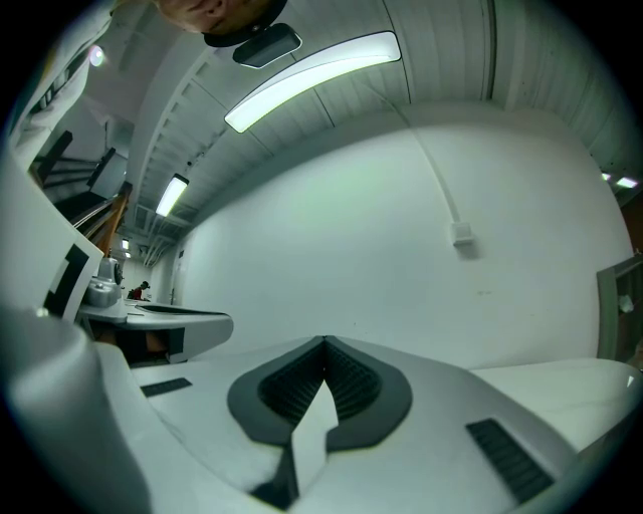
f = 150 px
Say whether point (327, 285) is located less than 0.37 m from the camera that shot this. No.
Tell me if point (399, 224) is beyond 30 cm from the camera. Yes.
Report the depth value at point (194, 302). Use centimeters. Approx. 144.5 cm.
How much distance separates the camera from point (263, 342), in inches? Approx. 33.5 in.
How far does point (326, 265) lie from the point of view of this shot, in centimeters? Approx. 80.5 cm.
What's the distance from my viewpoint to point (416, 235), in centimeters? Approx. 63.7 cm.
